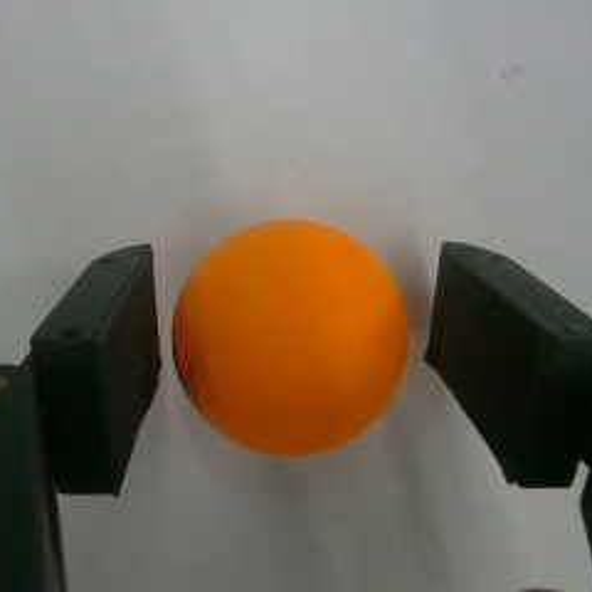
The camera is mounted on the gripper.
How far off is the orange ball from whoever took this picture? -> 3.2 inches.
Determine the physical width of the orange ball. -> 1.5 inches.
